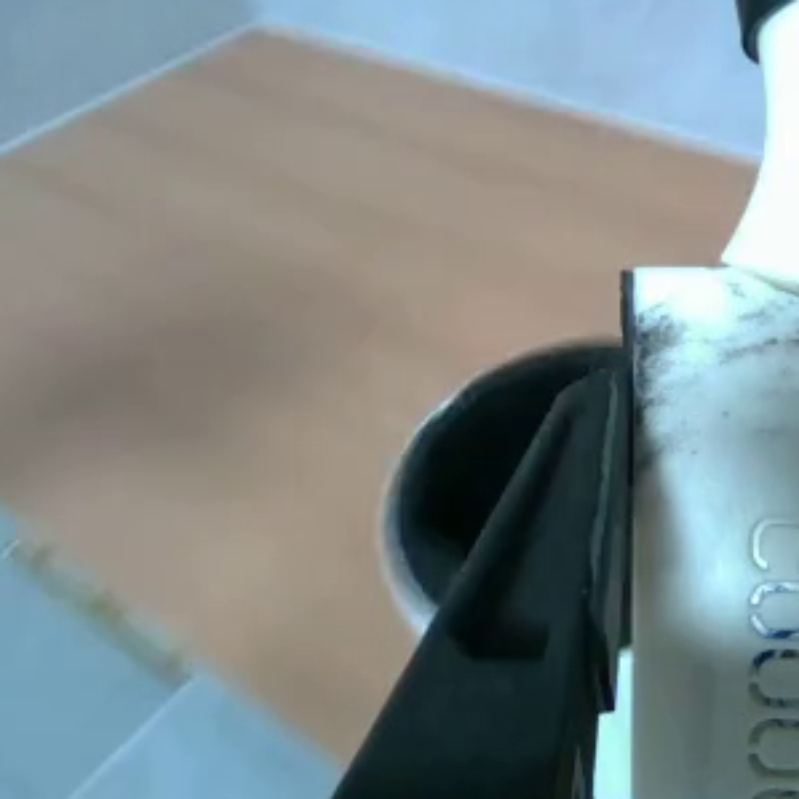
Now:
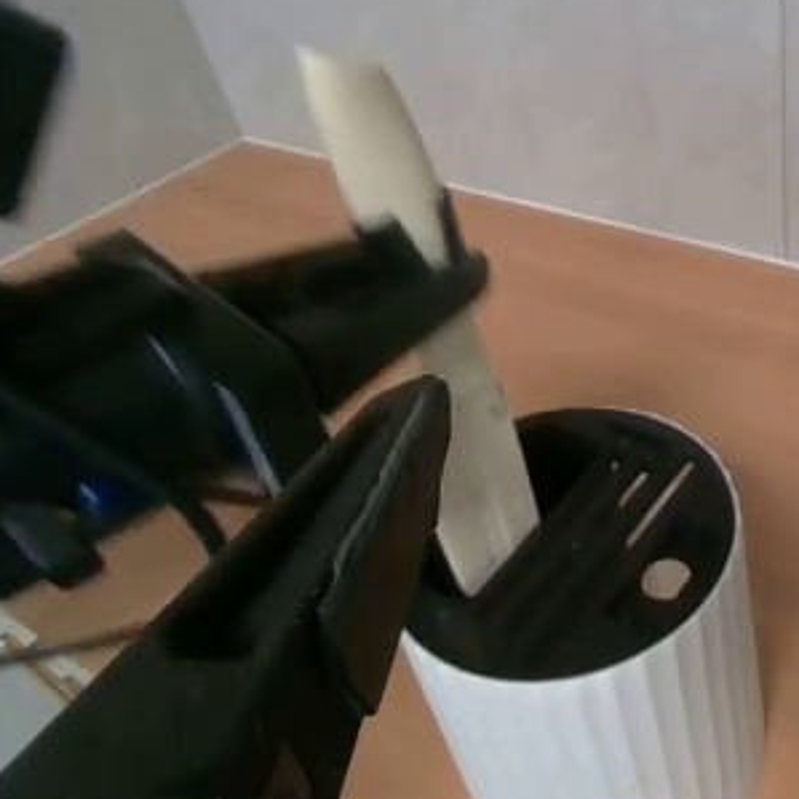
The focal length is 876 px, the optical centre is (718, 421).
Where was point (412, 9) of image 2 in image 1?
out of view
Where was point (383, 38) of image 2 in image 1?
out of view
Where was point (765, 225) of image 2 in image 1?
out of view
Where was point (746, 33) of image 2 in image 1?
out of view
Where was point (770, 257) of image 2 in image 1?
out of view
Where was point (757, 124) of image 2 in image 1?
out of view
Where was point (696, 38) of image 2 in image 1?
out of view
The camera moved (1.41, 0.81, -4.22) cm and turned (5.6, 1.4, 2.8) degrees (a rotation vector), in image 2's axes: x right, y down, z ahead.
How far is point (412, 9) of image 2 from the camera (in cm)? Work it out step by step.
Match in image 1: out of view, so can't triangulate
Depth by eye ≈ 84.7 cm
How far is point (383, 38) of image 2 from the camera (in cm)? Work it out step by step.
Match in image 1: out of view, so can't triangulate
Depth by eye ≈ 88.8 cm
